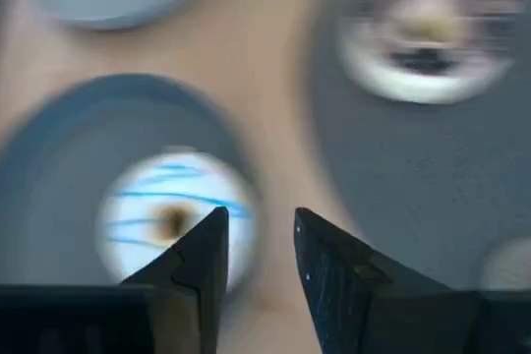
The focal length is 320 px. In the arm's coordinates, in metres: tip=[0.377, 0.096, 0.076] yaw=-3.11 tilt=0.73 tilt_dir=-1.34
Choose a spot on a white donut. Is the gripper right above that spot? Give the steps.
White donut: pixel (178, 183)
Going straight down, the gripper lands at: (273, 257)
Gap right in the image ≈ -0.050 m
Gap up in the image ≈ 0.038 m
Image right, in the arm's axes = (cos(yaw), sin(yaw)) = (cos(-3.11), sin(-3.11)) = (-1.000, -0.032)
Image up, in the arm's axes = (-sin(yaw), cos(yaw)) = (0.032, -1.000)
Move = gap right · image right + gap up · image up = -0.050 · (-1.000, -0.032) + 0.038 · (0.032, -1.000) = (0.051, -0.036) m
Goal = tip + move = (0.377, 0.096) + (0.051, -0.036) = (0.428, 0.060) m
Distance to move = √(0.051² + (-0.036)²) = 0.062 m
Lined up (within 0.02 m)? 0.062 ≥ 0.02, so no
